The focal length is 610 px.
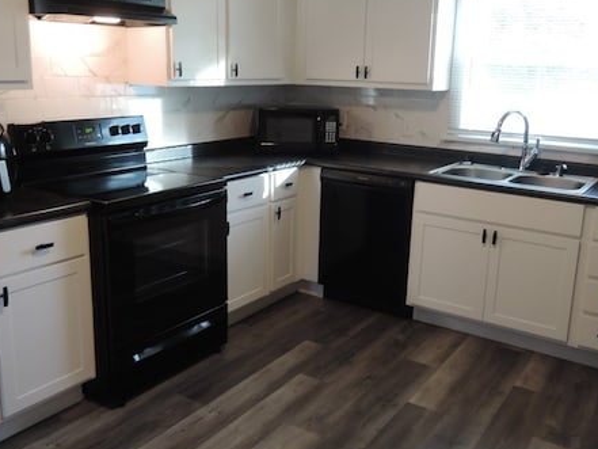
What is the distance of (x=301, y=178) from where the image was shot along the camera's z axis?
12.7 feet

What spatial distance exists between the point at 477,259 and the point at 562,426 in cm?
97

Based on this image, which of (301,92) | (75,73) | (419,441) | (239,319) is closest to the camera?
(419,441)

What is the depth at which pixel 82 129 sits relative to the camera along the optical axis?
9.87 feet

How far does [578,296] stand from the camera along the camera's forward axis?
10.1ft

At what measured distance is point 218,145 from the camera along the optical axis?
3.97m

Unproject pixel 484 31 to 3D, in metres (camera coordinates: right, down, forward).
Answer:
(1.16, -1.21, 3.75)

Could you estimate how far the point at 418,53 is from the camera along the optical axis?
3.67m

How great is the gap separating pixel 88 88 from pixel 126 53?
0.33 m

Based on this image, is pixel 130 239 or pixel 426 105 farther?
pixel 426 105

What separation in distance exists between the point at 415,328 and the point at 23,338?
6.97 feet

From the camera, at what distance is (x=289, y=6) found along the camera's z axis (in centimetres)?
401

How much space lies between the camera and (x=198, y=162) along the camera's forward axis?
364 centimetres

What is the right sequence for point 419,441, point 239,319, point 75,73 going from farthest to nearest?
point 239,319 → point 75,73 → point 419,441

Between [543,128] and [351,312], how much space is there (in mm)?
1619

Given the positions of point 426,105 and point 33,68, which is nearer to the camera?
point 33,68

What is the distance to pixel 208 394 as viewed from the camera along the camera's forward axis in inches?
112

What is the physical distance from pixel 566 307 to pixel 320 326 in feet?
4.38

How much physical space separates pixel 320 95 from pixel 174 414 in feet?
8.48

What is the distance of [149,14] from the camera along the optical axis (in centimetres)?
291

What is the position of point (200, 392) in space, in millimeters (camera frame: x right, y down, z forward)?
(-458, 776, 2859)

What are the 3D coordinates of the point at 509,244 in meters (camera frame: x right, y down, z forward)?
(1.11, 0.11, 3.21)
